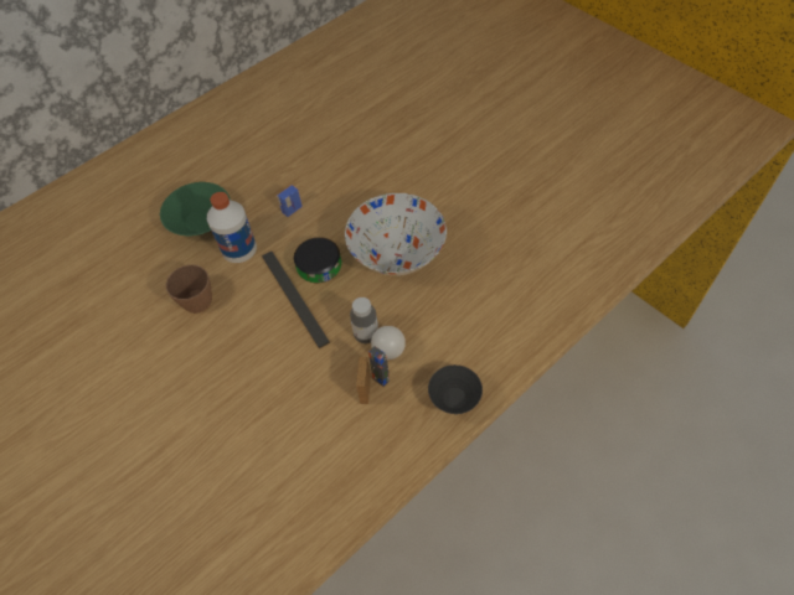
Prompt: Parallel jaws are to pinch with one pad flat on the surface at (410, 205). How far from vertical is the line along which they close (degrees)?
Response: 61

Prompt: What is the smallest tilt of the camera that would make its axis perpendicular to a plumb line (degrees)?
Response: 57

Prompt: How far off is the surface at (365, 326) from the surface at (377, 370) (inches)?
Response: 3.2

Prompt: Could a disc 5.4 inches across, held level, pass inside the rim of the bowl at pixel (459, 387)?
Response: No

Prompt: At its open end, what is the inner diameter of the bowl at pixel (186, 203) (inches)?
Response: 5.2

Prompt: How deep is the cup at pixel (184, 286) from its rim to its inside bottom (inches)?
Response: 2.3

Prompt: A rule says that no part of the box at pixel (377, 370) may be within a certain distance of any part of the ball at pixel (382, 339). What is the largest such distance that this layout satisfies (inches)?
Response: 0.7

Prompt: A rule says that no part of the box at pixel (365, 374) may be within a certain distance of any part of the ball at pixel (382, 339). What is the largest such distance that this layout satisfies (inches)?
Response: 1.1

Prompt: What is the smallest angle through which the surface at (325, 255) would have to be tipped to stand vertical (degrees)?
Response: 90

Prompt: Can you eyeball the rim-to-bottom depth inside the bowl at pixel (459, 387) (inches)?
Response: 1.3

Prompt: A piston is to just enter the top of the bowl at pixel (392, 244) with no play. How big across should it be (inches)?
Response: 6.9

